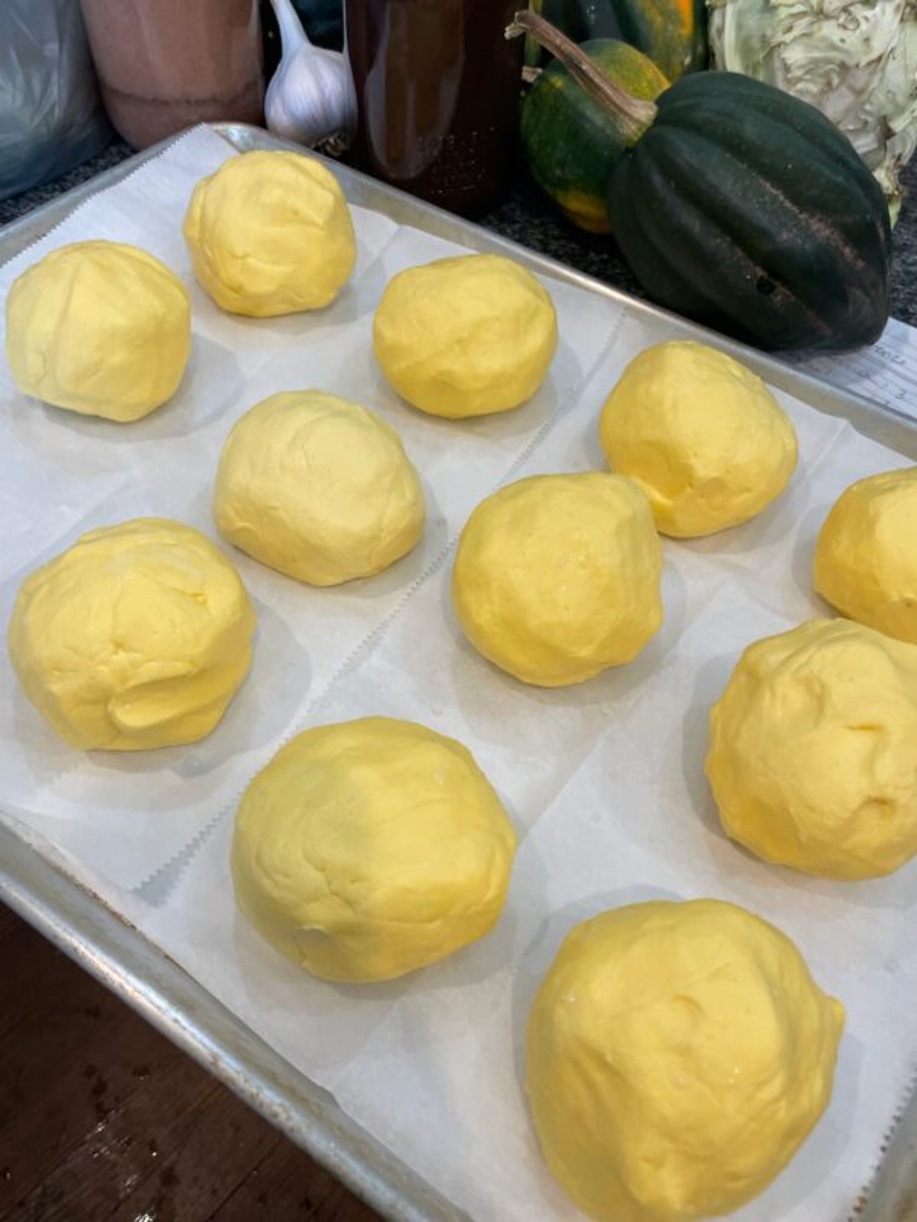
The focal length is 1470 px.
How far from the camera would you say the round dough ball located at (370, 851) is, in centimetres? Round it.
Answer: around 48 cm
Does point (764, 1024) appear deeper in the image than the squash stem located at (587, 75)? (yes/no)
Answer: no
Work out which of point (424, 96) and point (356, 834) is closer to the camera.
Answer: point (356, 834)
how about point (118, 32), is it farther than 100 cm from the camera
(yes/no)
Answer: no
